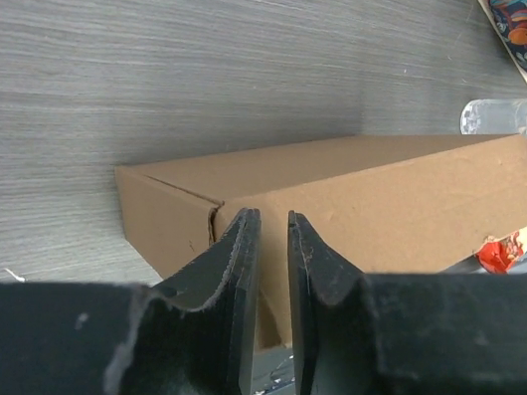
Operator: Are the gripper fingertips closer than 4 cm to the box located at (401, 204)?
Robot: Nope.
